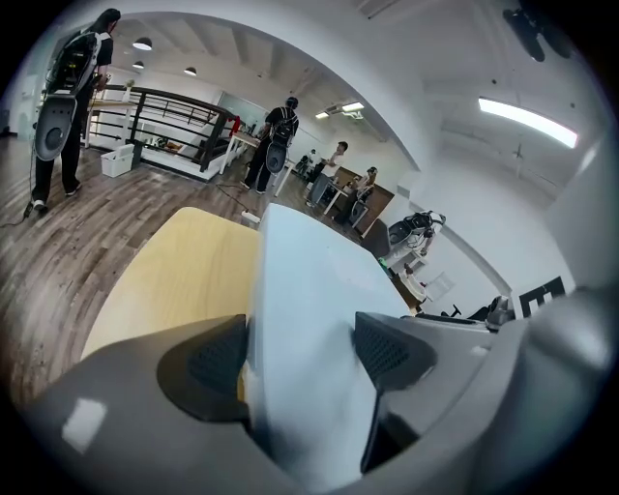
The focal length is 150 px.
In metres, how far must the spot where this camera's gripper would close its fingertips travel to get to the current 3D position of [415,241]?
2.573

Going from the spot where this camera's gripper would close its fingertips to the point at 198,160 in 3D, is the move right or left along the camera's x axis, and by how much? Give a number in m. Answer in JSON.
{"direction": "left", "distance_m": 1.664}

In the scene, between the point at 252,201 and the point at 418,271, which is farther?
the point at 418,271

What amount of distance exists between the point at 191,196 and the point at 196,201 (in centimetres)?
11.5

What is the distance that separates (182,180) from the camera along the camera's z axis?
1.490 meters

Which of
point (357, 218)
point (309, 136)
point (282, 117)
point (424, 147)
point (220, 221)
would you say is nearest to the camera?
point (220, 221)

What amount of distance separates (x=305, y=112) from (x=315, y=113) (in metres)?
0.436

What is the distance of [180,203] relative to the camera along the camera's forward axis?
3.905ft

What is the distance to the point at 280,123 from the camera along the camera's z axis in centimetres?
182.0

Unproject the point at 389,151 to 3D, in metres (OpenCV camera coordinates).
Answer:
(2.555, -2.978, 3.732)

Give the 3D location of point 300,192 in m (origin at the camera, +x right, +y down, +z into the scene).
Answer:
(-0.220, -1.666, 4.365)

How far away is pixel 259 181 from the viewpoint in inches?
93.37

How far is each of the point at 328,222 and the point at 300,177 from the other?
3.807 meters

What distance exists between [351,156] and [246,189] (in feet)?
15.541

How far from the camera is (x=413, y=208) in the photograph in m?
2.799

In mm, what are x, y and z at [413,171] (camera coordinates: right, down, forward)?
(2455, -1738, 2727)

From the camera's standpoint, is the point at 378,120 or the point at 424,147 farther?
the point at 424,147

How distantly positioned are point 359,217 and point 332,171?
1638mm

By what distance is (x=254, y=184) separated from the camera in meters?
2.418

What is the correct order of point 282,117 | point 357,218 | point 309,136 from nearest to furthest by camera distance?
point 282,117 < point 357,218 < point 309,136

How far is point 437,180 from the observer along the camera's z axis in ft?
7.778

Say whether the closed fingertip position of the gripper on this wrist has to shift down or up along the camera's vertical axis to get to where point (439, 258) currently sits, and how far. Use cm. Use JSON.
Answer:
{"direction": "down", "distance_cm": 18.7}

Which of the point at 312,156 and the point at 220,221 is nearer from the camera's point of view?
the point at 220,221

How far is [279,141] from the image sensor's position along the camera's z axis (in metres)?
2.026

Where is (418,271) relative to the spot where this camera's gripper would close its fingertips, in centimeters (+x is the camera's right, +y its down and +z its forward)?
(228.6, 46.0, 246.8)

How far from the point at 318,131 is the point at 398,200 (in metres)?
4.582

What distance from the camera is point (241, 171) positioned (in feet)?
9.842
